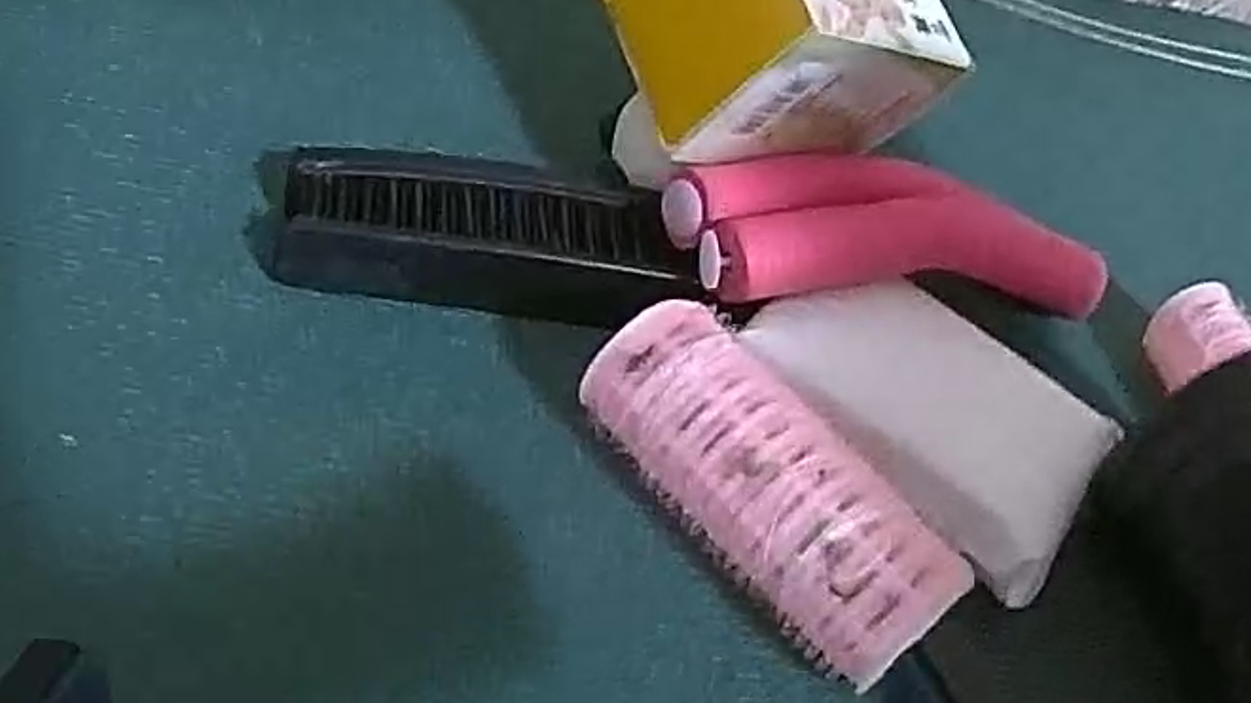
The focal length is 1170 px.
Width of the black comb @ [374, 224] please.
1.1 in.

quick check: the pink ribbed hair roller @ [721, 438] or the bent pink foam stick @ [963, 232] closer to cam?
The pink ribbed hair roller.

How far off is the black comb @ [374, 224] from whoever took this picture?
8.4 in.

